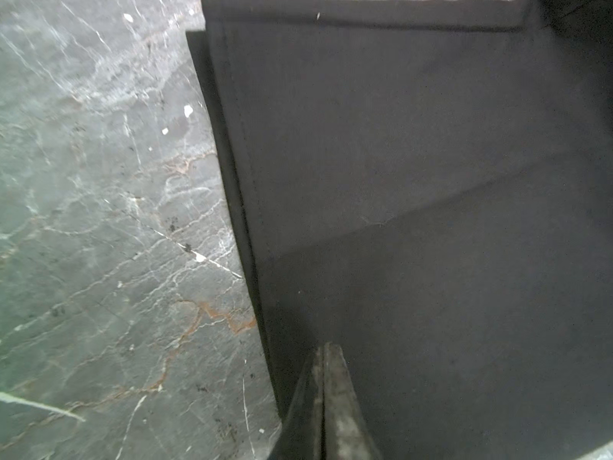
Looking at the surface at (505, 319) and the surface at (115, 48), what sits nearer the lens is the surface at (505, 319).
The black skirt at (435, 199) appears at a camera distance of 13.2 centimeters.
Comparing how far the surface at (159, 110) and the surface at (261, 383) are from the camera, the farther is the surface at (159, 110).
